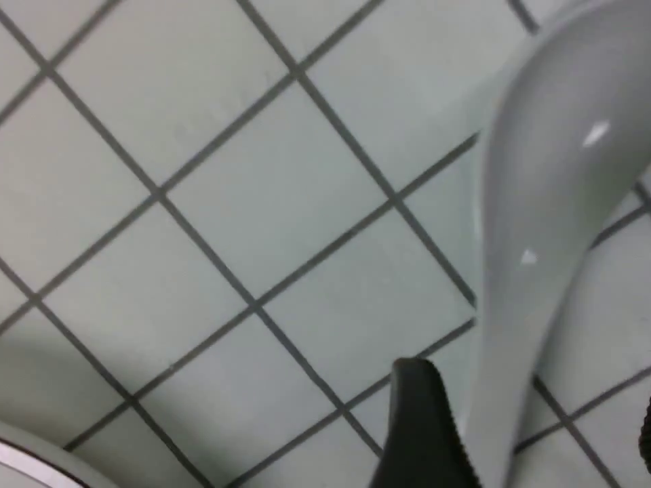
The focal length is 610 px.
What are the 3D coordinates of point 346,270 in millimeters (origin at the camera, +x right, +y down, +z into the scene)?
(6, 7, 160)

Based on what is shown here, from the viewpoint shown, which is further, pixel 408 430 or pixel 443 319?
pixel 443 319

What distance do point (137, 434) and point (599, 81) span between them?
0.497 feet

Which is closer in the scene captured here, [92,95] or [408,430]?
[408,430]

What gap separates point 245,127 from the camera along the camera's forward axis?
0.15 m

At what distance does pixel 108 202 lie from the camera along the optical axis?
0.15m

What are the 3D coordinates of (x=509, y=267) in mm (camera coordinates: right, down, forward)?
(47, 6, 159)

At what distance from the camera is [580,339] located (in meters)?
0.16

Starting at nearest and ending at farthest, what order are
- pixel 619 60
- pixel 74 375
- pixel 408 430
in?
pixel 408 430 < pixel 619 60 < pixel 74 375

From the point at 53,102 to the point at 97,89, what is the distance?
0.01 meters

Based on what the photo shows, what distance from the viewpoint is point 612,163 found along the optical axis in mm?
151

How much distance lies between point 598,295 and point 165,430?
4.85 inches

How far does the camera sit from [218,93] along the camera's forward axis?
0.15 m

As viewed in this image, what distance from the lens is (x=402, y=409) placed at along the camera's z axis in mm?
96

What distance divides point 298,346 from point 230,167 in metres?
0.05

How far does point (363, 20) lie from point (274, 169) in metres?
0.04

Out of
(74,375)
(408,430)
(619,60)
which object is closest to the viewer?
(408,430)

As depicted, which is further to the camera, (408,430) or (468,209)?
(468,209)

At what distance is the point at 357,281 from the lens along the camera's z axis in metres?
0.16

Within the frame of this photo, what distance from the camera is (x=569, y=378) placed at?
6.59 inches

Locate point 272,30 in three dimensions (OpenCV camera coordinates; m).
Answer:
(-0.012, -0.049, 0.142)

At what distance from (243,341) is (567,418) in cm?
9.1

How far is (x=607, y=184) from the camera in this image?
152 mm
